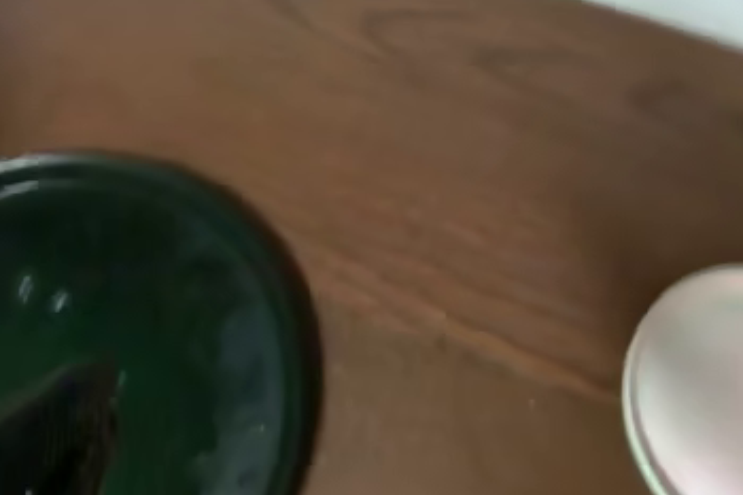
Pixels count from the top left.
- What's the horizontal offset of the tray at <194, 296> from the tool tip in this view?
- 16.6 centimeters to the left
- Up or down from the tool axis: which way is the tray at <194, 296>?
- down
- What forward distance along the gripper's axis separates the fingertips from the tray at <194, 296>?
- 30.9 centimeters
